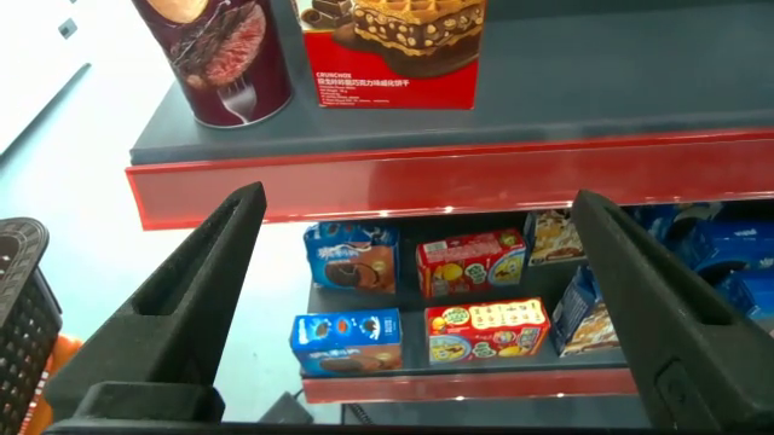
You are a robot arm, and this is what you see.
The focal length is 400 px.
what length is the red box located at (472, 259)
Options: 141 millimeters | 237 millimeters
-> 141 millimeters
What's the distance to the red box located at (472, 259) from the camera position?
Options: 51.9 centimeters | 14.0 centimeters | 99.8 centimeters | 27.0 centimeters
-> 51.9 centimeters
